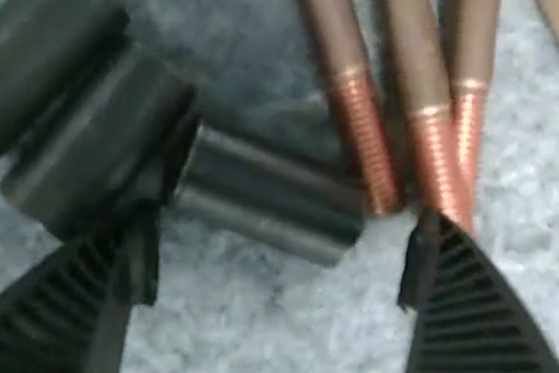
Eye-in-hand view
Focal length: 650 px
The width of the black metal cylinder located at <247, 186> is 1.6cm.
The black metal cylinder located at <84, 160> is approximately 1.6cm in width.
